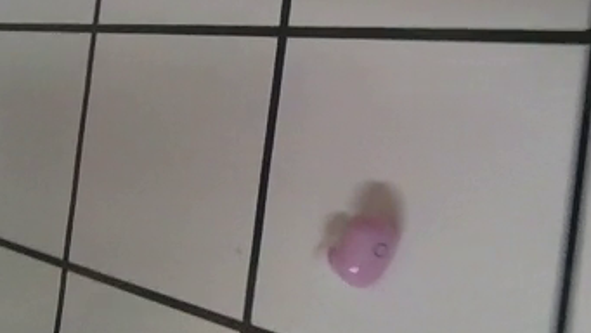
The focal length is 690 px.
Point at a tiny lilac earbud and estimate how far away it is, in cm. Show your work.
Location: (361, 255)
Endpoints: (343, 280), (384, 220)
Size in the image = sqrt((384 - 343)**2 + (280 - 220)**2) = 73 px
Real size ~ 2.1 cm
Depth = focal length * real size / size in the image = 690 * 2.1 / 73 = 19.8 cm
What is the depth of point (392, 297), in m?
0.200
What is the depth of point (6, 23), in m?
0.329
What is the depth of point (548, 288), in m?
0.174
